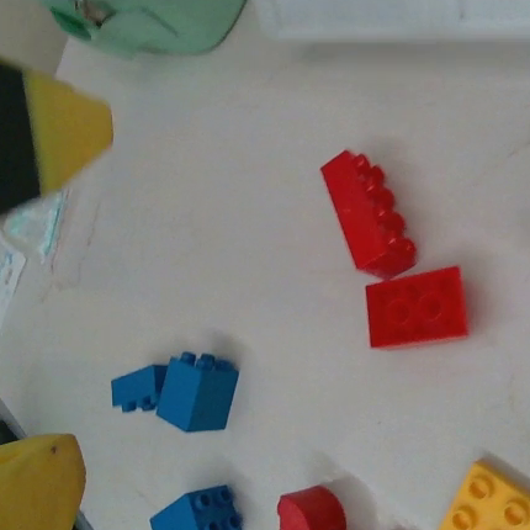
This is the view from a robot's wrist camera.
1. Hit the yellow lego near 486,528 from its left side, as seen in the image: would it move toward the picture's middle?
no
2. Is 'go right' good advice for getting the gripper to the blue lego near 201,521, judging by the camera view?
no
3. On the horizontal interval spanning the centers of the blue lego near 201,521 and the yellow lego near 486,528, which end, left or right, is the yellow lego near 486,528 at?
right
